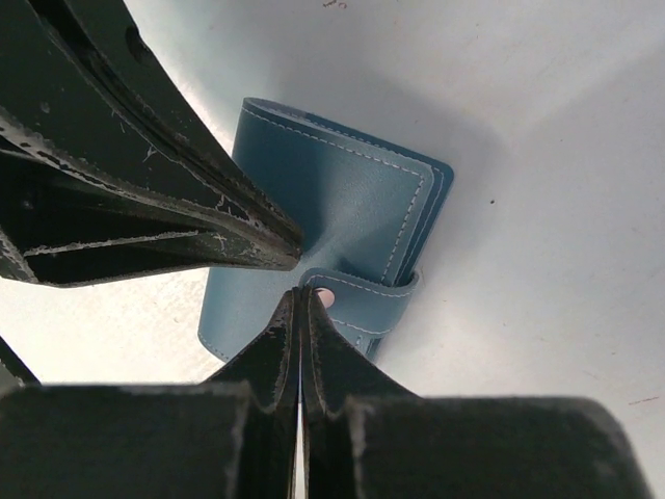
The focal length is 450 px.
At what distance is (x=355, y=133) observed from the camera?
16.3cm

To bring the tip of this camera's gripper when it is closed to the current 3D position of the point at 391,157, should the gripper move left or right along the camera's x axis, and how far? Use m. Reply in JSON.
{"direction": "right", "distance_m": 0.028}

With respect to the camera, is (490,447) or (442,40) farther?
(442,40)

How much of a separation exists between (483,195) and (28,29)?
5.40 inches

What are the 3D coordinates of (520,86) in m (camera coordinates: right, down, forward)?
(0.059, -0.051, 0.144)

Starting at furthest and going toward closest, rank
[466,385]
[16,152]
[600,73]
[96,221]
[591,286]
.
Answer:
[466,385], [591,286], [600,73], [96,221], [16,152]

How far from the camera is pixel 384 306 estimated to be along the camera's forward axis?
5.97 inches

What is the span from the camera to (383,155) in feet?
0.45

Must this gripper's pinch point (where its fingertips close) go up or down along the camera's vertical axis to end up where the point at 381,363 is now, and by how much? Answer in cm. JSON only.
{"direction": "down", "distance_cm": 3.2}

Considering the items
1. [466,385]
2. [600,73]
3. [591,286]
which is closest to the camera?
[600,73]

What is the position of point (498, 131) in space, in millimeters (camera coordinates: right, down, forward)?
(54, -39, 151)

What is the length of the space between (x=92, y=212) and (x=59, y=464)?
0.10 metres

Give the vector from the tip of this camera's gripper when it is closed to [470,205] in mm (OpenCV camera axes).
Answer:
(59, -33, 13)

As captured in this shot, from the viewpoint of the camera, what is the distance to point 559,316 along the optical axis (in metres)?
0.17

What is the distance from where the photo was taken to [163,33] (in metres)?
0.17

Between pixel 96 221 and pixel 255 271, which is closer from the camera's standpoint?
pixel 96 221

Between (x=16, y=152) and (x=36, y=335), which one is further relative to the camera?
(x=36, y=335)

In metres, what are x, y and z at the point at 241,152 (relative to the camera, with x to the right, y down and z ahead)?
(-0.032, -0.034, 0.154)

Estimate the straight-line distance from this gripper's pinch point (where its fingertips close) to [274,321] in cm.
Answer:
3.8

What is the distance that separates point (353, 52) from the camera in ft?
0.51

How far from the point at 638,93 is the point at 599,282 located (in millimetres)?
61

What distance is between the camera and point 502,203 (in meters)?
0.16

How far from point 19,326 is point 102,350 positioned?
6.5cm

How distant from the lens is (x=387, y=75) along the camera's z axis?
6.06 inches

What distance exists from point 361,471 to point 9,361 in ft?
1.10

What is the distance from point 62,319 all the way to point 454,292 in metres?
0.22

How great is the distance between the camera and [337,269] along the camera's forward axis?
0.15 meters
